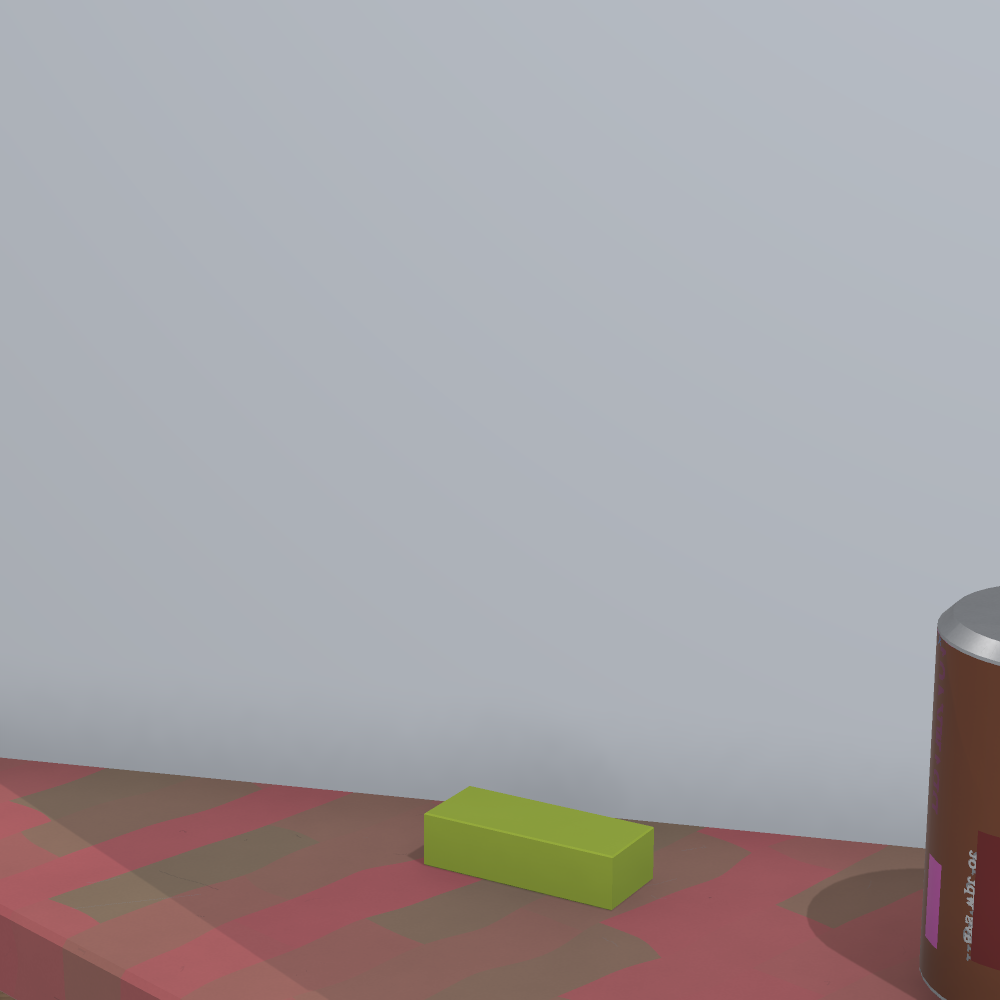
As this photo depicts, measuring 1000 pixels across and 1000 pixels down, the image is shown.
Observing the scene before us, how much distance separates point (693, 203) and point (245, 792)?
0.834 feet

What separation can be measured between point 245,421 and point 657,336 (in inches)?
5.63

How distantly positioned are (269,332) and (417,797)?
6.54 inches

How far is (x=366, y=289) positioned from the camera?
2.504ft

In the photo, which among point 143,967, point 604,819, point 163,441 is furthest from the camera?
point 163,441

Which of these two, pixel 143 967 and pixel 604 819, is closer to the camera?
pixel 143 967

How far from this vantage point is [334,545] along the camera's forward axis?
0.788 meters

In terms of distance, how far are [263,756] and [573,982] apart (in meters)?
0.184

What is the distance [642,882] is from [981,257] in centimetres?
21.8

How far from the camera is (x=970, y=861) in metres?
0.633

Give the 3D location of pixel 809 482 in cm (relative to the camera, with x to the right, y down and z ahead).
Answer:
(9.8, -0.6, 74.3)

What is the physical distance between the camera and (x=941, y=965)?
65.0cm

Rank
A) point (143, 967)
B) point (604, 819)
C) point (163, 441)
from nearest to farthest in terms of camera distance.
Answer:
point (143, 967) < point (604, 819) < point (163, 441)

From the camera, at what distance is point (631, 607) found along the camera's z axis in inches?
30.23

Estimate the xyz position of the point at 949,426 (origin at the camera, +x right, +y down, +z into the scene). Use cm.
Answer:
(13.9, -2.3, 72.8)

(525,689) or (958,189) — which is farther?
(525,689)

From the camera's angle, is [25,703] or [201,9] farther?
[25,703]

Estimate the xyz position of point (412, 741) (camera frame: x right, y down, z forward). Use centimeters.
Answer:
(-3.0, 8.2, 79.9)

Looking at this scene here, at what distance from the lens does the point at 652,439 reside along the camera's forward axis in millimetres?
752

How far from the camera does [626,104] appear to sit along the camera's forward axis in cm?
72.8

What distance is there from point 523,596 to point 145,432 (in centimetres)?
14.0

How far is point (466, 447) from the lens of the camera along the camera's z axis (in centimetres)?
76.8

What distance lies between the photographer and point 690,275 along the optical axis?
2.415ft
